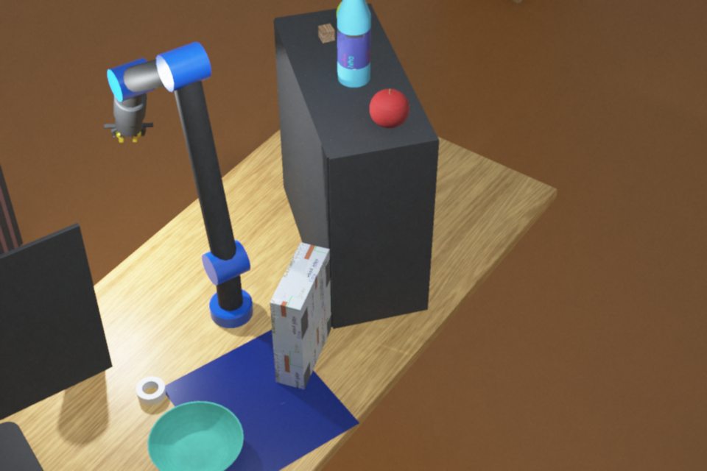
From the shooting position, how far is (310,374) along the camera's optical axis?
7.210ft

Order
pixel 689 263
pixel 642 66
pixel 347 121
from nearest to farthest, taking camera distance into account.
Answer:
pixel 347 121
pixel 689 263
pixel 642 66

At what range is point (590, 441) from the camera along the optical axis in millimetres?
2849

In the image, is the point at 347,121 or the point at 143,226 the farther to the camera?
the point at 143,226

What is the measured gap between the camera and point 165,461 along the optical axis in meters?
2.05

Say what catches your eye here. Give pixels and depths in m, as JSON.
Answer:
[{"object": "bowl", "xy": [195, 438], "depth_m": 2.093}, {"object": "block", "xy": [326, 33], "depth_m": 2.199}]

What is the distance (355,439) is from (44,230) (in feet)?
3.86

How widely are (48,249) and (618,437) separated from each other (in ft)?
5.34

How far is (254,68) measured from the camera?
394.3cm

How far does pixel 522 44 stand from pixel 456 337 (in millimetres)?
1382

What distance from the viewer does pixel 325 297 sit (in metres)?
2.17

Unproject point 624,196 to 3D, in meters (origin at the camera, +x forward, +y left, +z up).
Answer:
(3.482, -0.821, 0.117)

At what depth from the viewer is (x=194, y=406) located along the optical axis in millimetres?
2112

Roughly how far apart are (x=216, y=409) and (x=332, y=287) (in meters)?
0.32

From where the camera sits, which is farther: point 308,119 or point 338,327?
point 338,327

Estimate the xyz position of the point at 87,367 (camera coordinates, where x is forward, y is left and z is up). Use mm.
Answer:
(2020, 468, -233)

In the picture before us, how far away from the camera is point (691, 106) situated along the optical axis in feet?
12.45

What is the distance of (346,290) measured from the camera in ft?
7.27
